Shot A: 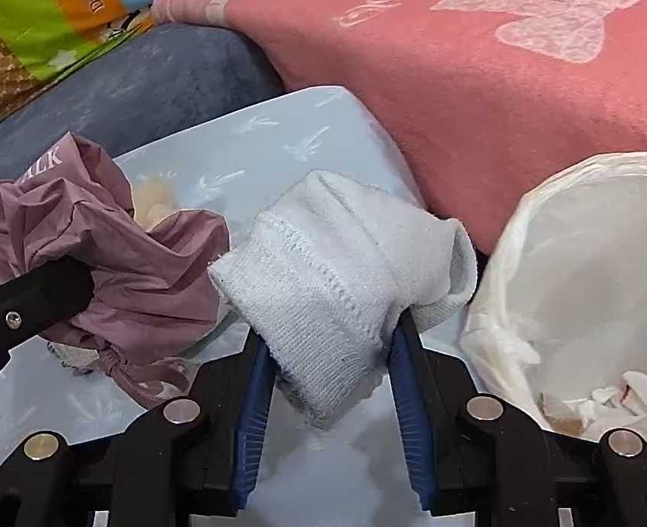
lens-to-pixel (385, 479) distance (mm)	219
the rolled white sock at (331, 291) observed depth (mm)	104
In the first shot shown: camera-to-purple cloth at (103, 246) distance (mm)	132
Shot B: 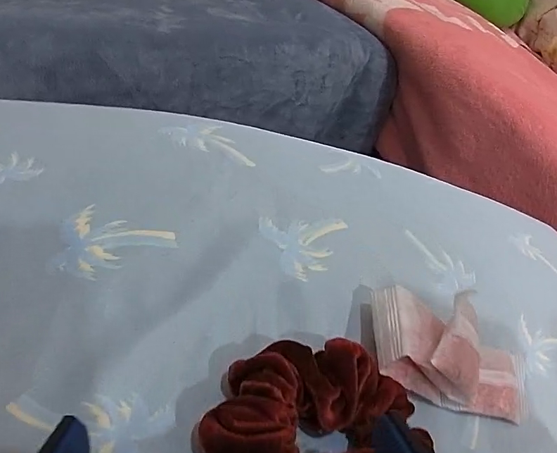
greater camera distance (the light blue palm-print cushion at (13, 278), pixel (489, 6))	pixel (489, 6)
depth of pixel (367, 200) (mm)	258
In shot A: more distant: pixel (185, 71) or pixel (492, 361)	pixel (185, 71)
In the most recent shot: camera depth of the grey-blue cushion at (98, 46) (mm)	343
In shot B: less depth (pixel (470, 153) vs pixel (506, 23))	pixel (470, 153)
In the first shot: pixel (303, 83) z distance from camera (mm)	674
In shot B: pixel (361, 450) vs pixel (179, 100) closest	pixel (361, 450)
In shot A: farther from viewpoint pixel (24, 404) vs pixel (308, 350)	pixel (24, 404)
